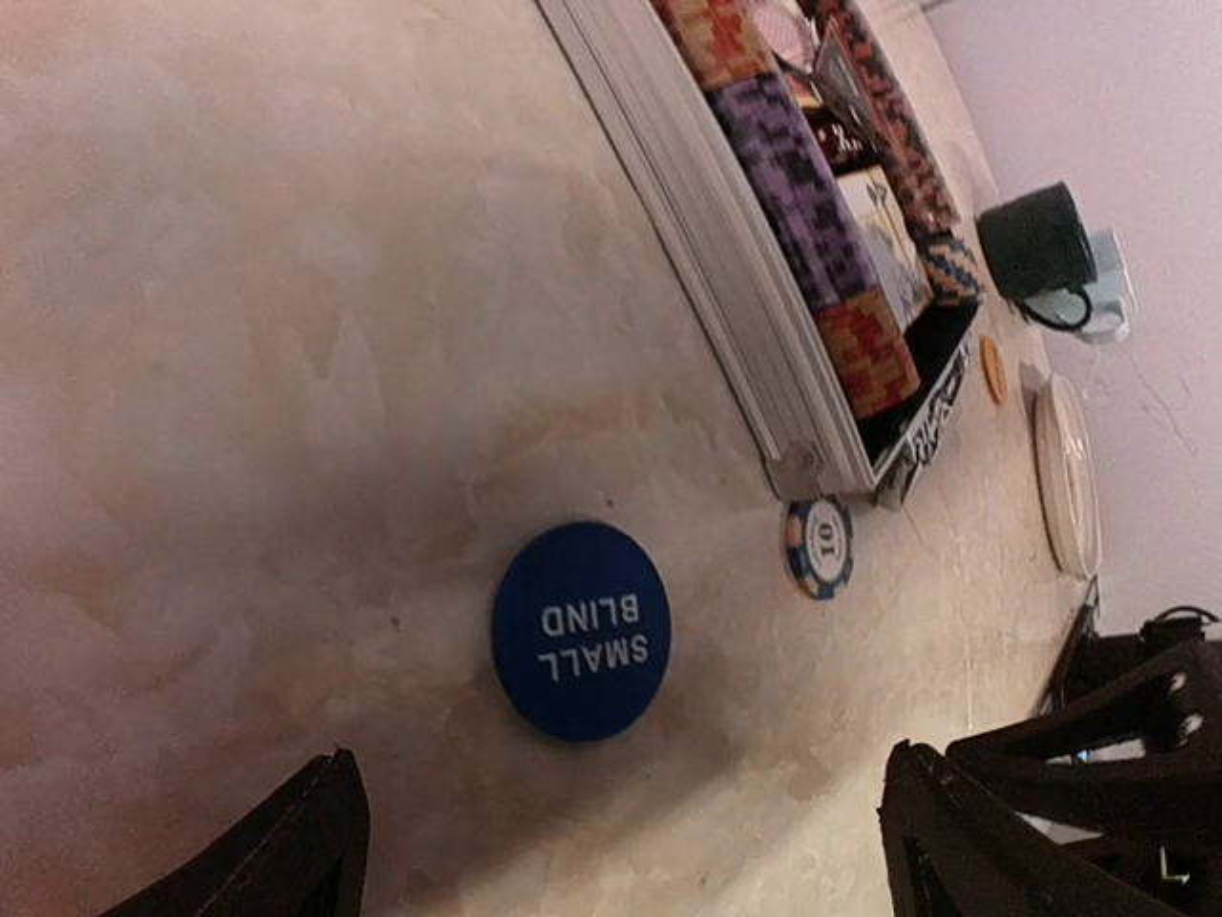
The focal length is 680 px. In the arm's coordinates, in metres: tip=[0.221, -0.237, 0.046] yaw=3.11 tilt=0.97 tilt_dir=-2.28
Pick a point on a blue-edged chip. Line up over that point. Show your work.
Blue-edged chip: at (816, 524)
Going straight down, the gripper lands at: (480, 755)
Error right in the picture ≈ 0.122 m
Error up in the picture ≈ 0.056 m
Picture right, in the arm's axes = (cos(yaw), sin(yaw)) = (cos(3.11), sin(3.11)) = (-1.000, 0.032)
Picture up, in the arm's axes = (-sin(yaw), cos(yaw)) = (-0.032, -1.000)
Move = error right × picture right + error up × picture up = 0.122 × (-1.000, 0.032) + 0.056 × (-0.032, -1.000) = (-0.124, -0.052) m
Goal = tip + move = (0.221, -0.237) + (-0.124, -0.052) = (0.097, -0.289) m
Distance to move = √((-0.124)² + (-0.052)²) = 0.134 m
Lined up before the move (within 0.02 m)? 0.134 ≥ 0.02, so no
